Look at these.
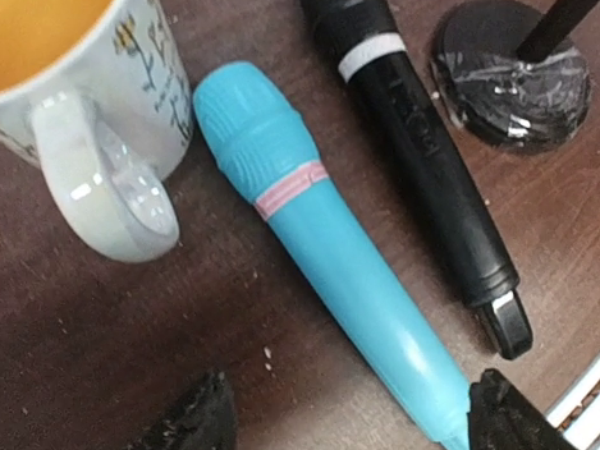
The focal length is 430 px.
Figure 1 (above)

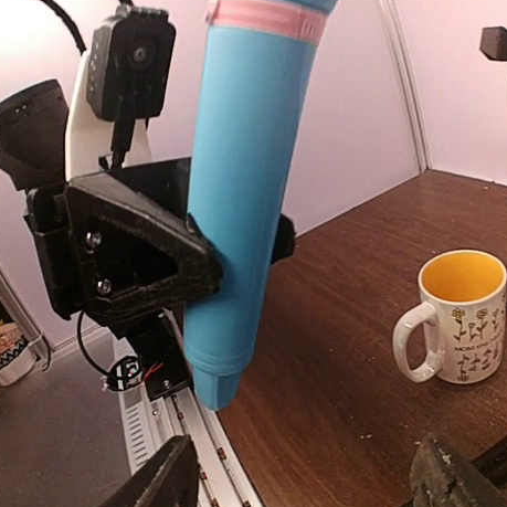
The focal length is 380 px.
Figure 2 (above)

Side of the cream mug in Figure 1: left.
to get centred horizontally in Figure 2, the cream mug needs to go left.
